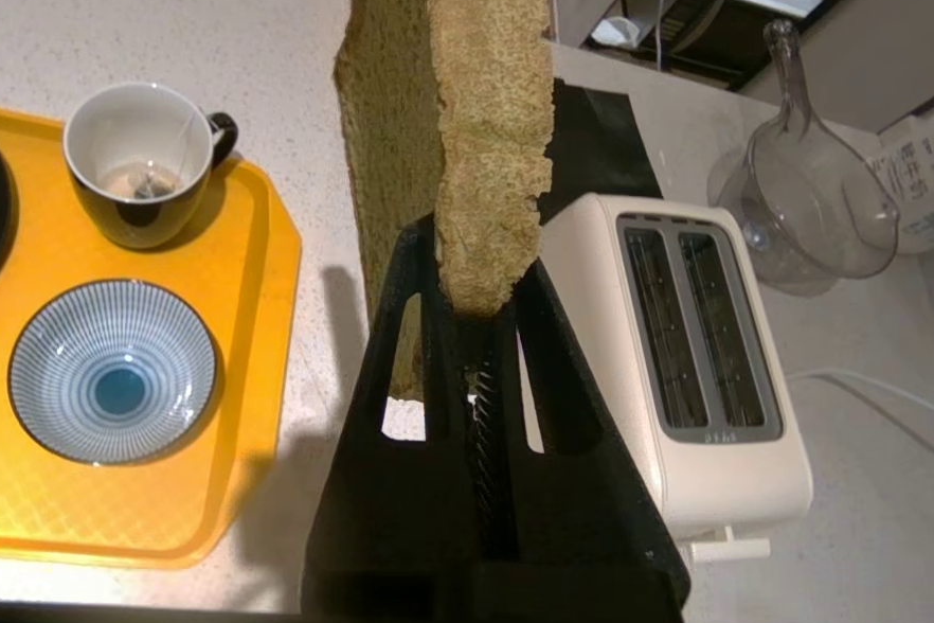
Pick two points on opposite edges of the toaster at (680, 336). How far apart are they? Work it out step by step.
Real size ~ 20.7 cm
Endpoints: (618, 196), (765, 526)
Size in the image = sqrt((765 - 618)**2 + (526 - 196)**2) = 361 px
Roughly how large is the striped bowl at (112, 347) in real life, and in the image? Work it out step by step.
Real size ~ 10.9 cm
Endpoints: (112, 280), (112, 463)
Size in the image = 463 - 280 = 183 px
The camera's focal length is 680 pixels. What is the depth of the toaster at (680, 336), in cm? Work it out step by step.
Distance = focal length * real size / size in the image = 680 * 20.7 / 361 = 39.0 cm
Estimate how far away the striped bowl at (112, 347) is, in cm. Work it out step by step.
Distance = focal length * real size / size in the image = 680 * 10.9 / 183 = 40.5 cm
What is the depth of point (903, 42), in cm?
111.1
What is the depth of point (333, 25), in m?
0.621
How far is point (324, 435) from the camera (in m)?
0.463
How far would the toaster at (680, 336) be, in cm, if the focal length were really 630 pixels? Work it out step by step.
Distance = focal length * real size / size in the image = 630 * 20.7 / 361 = 36.1 cm
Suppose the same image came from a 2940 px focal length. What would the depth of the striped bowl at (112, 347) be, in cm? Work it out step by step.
Distance = focal length * real size / size in the image = 2940 * 10.9 / 183 = 175.1 cm
